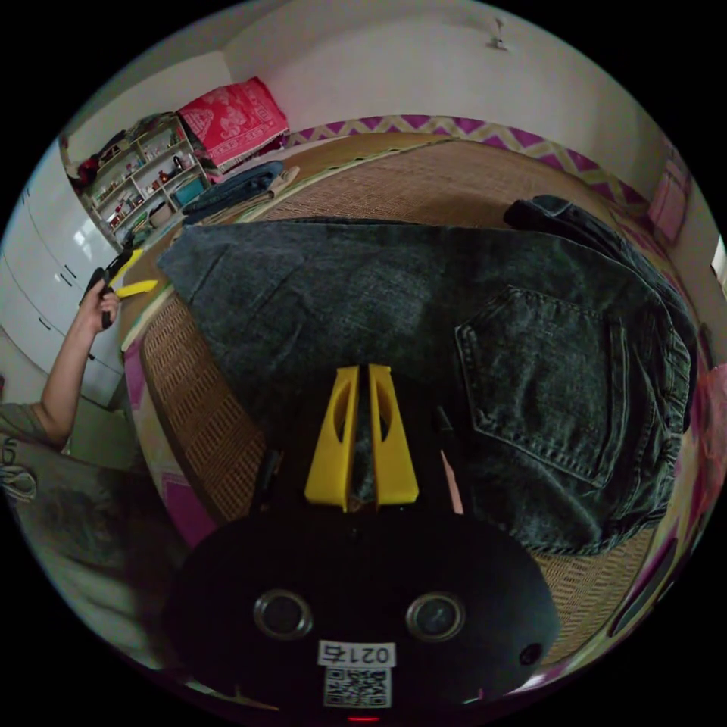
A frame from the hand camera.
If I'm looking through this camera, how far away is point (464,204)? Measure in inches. About 13.8 in.
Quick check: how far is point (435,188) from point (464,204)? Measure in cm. About 12.5 cm.
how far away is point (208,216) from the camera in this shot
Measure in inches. About 20.4 in.
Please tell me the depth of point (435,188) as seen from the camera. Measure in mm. About 409 mm.
